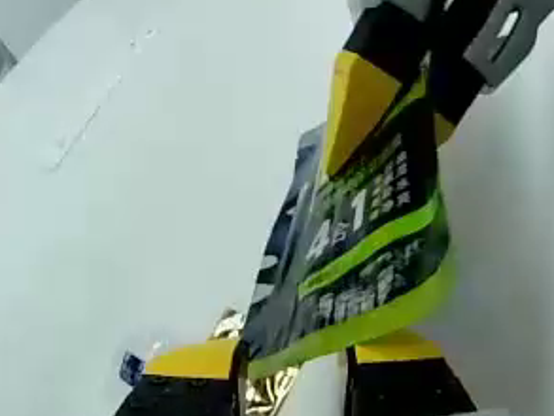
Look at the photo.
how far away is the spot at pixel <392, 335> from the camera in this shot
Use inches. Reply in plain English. Around 4.0 inches.
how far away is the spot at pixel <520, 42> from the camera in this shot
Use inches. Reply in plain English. Around 5.2 inches.
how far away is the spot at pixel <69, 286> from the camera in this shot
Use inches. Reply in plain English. Around 12.6 inches.
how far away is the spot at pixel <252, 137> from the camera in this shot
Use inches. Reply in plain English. Around 13.4 inches.
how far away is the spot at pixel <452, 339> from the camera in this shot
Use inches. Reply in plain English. Around 7.8 inches.
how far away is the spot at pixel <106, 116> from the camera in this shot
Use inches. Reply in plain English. Around 18.1 inches.
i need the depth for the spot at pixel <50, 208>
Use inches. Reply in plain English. The depth is 15.6 inches.
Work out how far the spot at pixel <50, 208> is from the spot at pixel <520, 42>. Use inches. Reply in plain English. About 17.6 inches.
